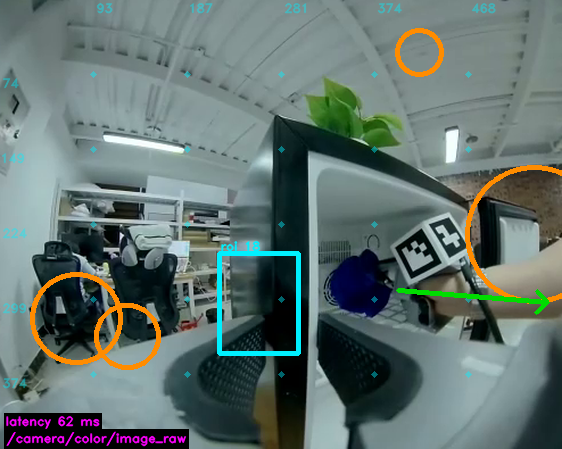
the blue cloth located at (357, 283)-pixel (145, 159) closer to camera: The blue cloth located at (357, 283)
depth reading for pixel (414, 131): 2.2 m
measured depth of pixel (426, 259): 0.2 m
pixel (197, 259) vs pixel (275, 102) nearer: Pixel (275, 102)
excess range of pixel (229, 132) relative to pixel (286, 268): 2.6 m
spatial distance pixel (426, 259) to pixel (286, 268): 0.2 m
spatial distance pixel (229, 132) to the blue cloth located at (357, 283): 3.1 m
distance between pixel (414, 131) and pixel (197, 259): 4.6 m
